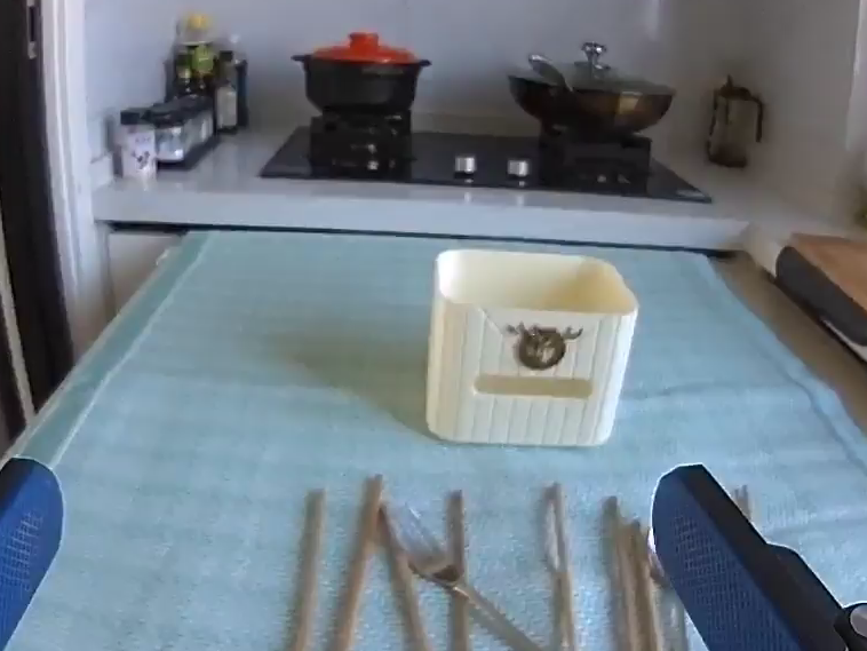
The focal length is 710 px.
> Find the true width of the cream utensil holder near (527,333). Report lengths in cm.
16.0 cm, roughly.
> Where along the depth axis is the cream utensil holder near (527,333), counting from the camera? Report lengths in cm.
About 52.3 cm from the camera.
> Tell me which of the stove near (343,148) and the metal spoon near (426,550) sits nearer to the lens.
It's the metal spoon.
